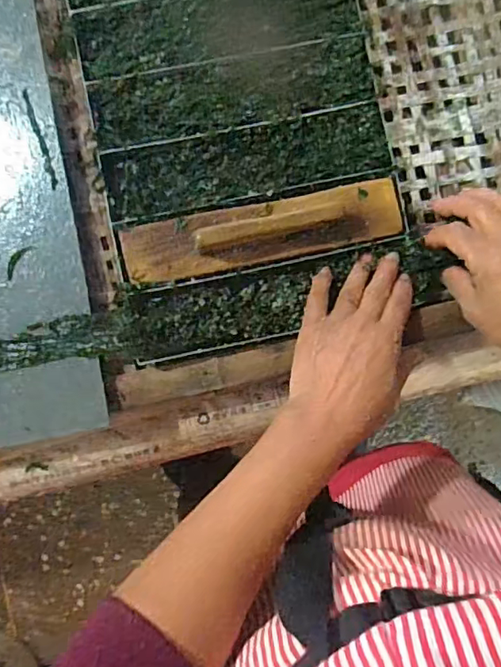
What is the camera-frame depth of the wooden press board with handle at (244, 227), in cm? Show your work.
Edges: (123, 261), (400, 205)
Actual size across the line of sight: about 22.6 cm
Size in pixels = sqrt((400 - 123)^2 + (261 - 205)^2) = 283 px
Focal length: about 540 px
Depth = focal length * actual size / size in pixels = 540 * 22.6 / 283 = 43.1 cm
